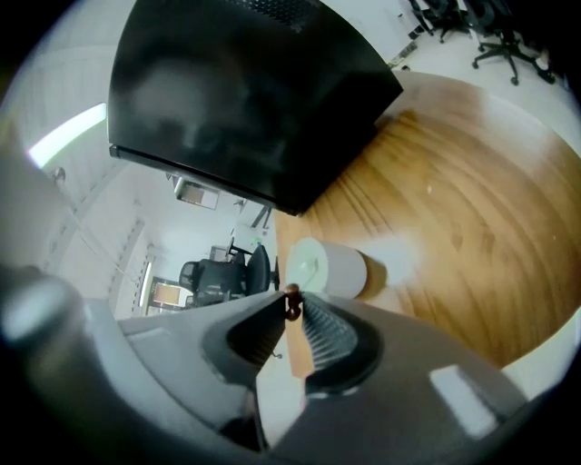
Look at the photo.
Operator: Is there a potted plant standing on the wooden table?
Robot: No, there's no potted plant on the table.
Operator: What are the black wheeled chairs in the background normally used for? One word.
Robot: Sitting
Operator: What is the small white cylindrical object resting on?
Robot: It's resting on the wooden table.
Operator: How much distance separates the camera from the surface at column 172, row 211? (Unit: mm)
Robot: Estimated at 2363 mm.
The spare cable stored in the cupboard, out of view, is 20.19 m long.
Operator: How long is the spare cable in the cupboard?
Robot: 20.19 m
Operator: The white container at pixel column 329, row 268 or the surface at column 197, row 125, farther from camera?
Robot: That would be the surface at column 197, row 125.
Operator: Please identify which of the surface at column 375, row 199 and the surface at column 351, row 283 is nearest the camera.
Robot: The surface at column 351, row 283, it seems.
